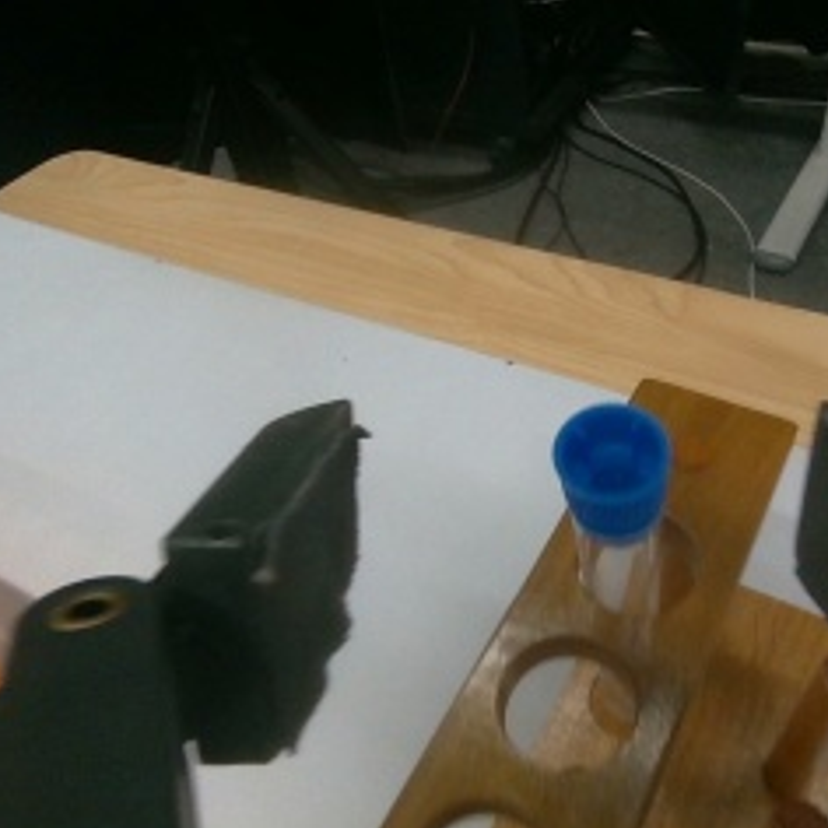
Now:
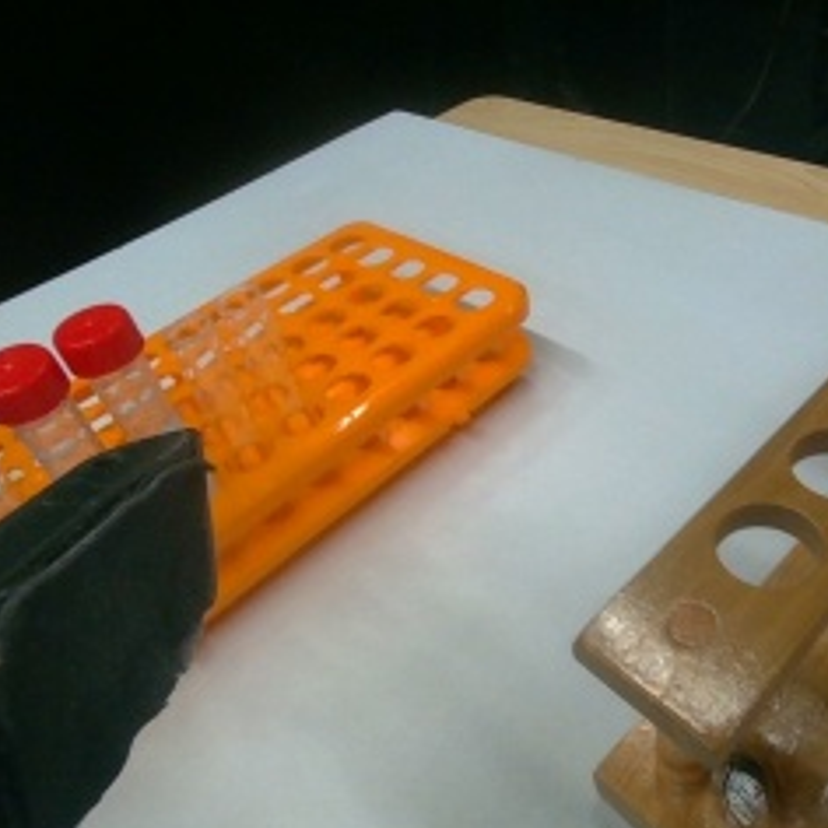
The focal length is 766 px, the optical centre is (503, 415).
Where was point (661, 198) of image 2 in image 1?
[255, 321]
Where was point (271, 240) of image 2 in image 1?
out of view
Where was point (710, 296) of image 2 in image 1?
hidden
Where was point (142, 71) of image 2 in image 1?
out of view
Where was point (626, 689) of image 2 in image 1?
out of view
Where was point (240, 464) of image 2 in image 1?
out of view
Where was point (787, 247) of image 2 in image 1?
[407, 393]
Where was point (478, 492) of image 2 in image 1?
out of view
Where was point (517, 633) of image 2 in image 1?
out of view
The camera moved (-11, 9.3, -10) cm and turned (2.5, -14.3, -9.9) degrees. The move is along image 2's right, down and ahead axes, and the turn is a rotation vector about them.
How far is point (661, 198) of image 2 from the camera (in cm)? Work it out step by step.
Same point in image 1: (255, 321)
Lens distortion: small
Corrected for the turn = (255, 321) rotated by (-2.5, 14.3, 9.9) degrees = (470, 335)
Disparity in x = 470 - 661 = -191 px
Pixels from centre = 470 - 503 = -33 px
Depth = (focal length * move right - pixels from centre * move ahead) / disparity = (766 * (-11) - (-33) * (-10)) / (-191) = (-8426 - 330) / (-191) = -8756 / (-191) = 45.8 cm
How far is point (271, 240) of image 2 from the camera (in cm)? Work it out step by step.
Same point in image 1: out of view, so can't triangulate
Estimated depth ≈ 49.2 cm
